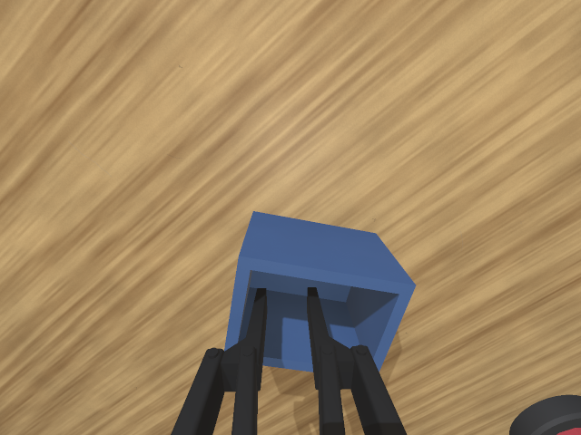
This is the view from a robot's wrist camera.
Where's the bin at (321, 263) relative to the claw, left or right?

right

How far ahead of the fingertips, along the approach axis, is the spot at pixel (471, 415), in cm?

4.1 cm

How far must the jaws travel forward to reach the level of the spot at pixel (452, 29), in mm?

52 mm

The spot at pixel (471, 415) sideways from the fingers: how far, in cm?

18.9 cm to the right

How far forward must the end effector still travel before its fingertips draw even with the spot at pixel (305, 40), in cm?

5.2 cm

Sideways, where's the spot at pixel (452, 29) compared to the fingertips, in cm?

9.8 cm to the right

